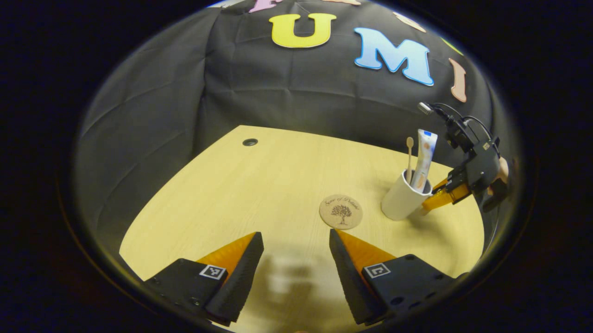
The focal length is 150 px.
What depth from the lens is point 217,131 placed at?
3.080 ft

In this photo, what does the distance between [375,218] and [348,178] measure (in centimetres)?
16.2

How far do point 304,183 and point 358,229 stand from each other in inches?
7.71

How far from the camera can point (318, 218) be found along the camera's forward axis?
303mm

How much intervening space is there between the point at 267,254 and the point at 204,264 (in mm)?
183

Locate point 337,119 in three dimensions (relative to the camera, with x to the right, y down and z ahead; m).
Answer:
(0.213, -0.284, 0.697)

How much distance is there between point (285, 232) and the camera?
267 millimetres

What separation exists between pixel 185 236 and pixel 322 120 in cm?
77.8

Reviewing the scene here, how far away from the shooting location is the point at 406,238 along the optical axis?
0.243 meters

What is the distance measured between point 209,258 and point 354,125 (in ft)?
2.573

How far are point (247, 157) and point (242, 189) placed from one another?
0.162 meters

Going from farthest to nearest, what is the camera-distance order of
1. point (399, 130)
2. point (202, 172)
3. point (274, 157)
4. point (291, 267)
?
point (399, 130) > point (274, 157) > point (202, 172) > point (291, 267)

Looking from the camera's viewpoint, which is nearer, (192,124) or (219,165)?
(219,165)

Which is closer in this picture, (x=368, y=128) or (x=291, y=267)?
(x=291, y=267)

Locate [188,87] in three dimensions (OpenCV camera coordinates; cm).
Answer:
(-73.2, -62.5, 63.8)

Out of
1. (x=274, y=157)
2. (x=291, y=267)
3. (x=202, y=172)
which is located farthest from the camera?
(x=274, y=157)

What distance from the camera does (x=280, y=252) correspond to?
229 millimetres

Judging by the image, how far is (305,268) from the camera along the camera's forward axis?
0.666 ft

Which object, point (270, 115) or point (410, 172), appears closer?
point (410, 172)

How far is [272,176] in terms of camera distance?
0.407 m

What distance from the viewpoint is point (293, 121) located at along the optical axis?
0.769 meters

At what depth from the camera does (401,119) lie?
1.871ft

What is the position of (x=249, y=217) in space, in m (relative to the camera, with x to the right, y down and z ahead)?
(-0.101, 0.122, 0.289)
